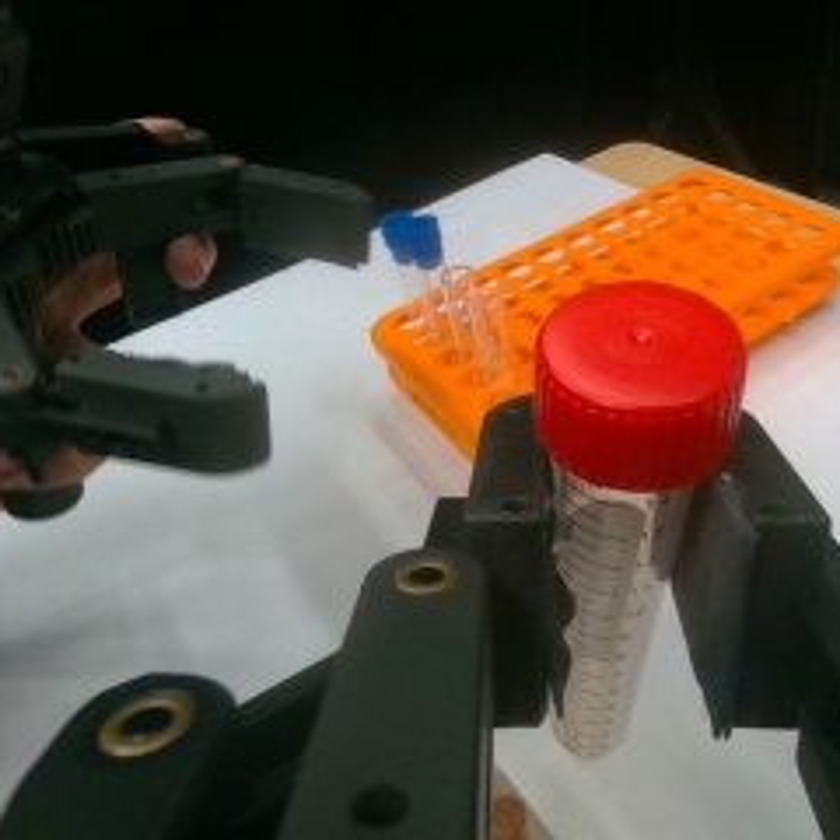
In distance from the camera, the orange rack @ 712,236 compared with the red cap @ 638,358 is farther.
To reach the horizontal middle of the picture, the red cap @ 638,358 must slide left.
